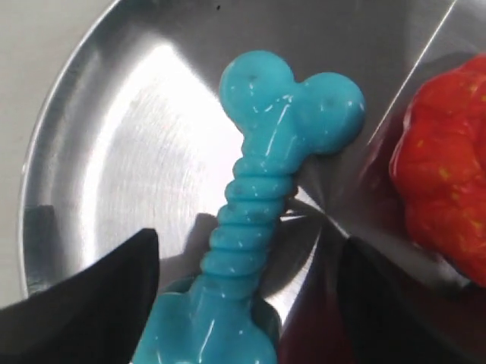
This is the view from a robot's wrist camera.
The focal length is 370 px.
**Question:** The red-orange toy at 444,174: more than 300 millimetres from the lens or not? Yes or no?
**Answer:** no

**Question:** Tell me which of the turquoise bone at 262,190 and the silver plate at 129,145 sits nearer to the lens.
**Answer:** the turquoise bone

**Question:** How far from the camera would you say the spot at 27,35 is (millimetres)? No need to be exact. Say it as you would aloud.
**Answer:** one hundred eighty-five millimetres

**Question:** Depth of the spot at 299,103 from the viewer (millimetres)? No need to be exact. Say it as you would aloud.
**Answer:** one hundred forty-four millimetres

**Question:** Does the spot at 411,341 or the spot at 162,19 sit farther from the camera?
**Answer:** the spot at 162,19

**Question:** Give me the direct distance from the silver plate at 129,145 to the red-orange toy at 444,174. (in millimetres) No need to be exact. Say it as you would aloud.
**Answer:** one hundred twenty-six millimetres

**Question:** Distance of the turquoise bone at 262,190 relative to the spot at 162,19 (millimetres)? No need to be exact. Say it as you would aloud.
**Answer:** ninety millimetres

